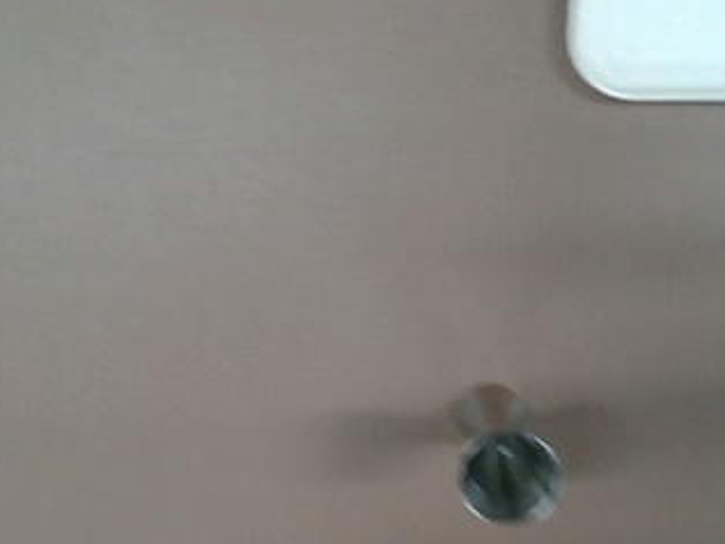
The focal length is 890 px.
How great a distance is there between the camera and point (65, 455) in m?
0.544

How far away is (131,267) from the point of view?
531mm

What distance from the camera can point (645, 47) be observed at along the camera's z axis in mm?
508

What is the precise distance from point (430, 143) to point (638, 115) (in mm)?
117

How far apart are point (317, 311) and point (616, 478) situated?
20.8cm

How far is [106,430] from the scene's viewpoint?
54.1 cm

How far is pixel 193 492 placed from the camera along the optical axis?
54.3cm

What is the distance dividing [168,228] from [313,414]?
0.461ft

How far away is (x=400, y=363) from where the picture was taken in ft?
1.746

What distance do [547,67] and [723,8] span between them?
9.9 centimetres

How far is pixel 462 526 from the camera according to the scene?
54.1 cm

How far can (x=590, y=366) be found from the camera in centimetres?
52.9

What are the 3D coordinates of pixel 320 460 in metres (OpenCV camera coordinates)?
(-0.026, 0.116, 0.540)

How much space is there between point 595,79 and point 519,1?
0.196 ft

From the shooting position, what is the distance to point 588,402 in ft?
1.741

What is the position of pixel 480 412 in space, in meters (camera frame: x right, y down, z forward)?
(0.070, 0.084, 0.528)

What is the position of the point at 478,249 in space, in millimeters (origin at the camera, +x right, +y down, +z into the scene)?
(67, -12, 525)

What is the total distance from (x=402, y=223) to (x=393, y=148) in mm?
43
